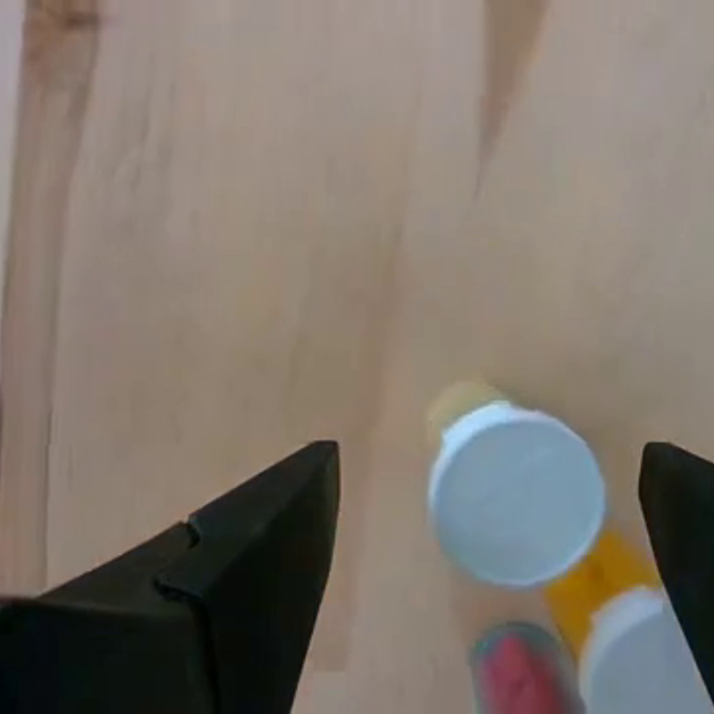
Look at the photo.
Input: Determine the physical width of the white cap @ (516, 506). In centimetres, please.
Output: About 2.7 centimetres.
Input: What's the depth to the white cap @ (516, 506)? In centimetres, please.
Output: About 9.8 centimetres.
